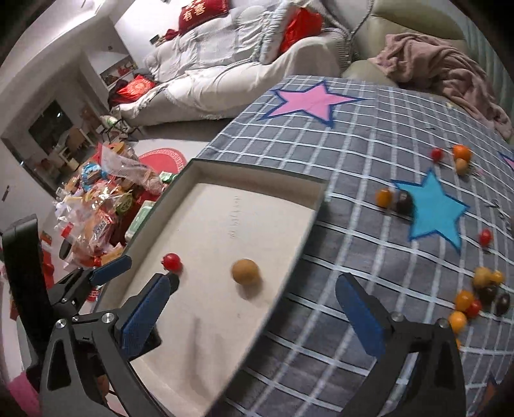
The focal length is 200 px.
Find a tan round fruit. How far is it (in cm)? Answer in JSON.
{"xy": [245, 269], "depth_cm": 18.0}
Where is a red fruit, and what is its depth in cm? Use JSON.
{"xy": [172, 262], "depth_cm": 21.2}
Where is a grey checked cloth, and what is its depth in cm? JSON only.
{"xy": [307, 364], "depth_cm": 13.7}
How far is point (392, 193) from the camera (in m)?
0.181
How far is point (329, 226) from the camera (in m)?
0.205
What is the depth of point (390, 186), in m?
0.204
